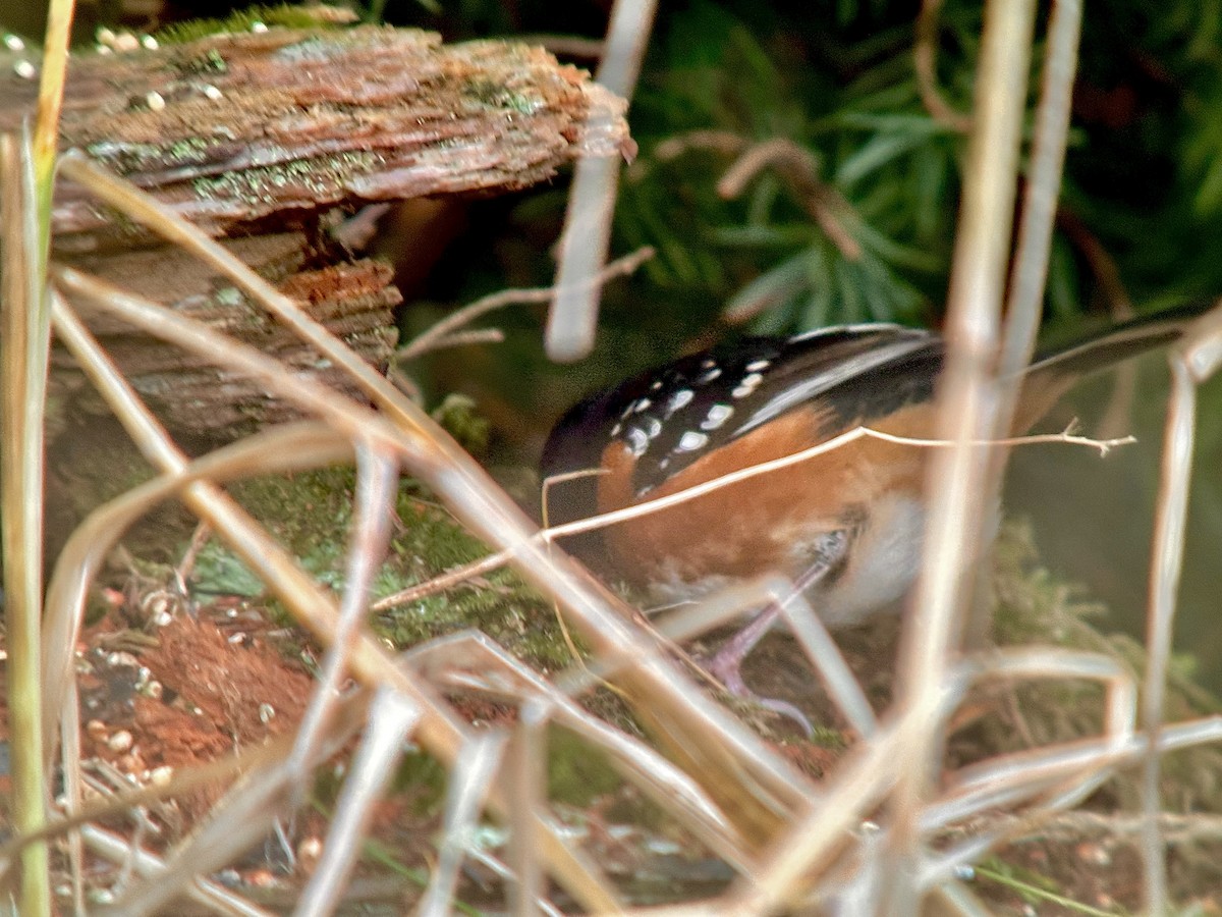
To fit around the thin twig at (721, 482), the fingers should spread 0.3 cm.
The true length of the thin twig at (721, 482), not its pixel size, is 15.8 cm.
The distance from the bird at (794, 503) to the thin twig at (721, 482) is 14.6 cm.
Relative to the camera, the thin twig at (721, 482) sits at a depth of 37.3 cm.
